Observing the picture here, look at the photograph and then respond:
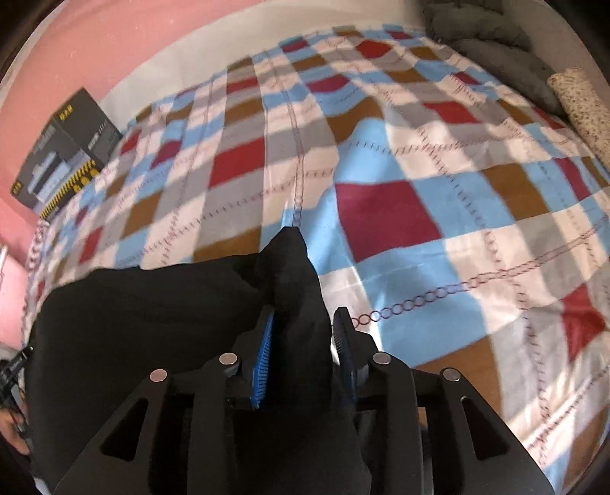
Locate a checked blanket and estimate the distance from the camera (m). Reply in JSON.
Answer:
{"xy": [419, 160], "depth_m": 0.195}

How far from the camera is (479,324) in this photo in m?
0.116

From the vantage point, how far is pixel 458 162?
7.27 inches

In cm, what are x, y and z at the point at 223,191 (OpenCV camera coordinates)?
(-8.7, -7.0, 24.0)

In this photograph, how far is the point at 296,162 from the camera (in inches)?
9.28

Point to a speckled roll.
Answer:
[583, 107]

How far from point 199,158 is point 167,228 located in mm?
120

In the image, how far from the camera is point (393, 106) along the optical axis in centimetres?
25.0

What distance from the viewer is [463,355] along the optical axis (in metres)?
0.111

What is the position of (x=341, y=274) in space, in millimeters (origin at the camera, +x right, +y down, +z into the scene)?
(26, 13, 161)

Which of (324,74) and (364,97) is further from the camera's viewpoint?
(324,74)

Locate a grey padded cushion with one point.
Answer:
(492,46)

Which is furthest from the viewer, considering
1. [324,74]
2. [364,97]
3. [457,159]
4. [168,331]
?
[324,74]

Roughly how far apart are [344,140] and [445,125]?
0.131 metres

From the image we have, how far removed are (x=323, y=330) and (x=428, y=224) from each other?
4.44 inches

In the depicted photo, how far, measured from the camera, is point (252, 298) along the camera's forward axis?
0.151 meters

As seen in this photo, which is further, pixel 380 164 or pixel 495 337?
pixel 380 164

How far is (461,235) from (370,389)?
140 mm

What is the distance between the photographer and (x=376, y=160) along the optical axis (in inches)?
7.74

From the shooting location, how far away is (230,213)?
222 millimetres
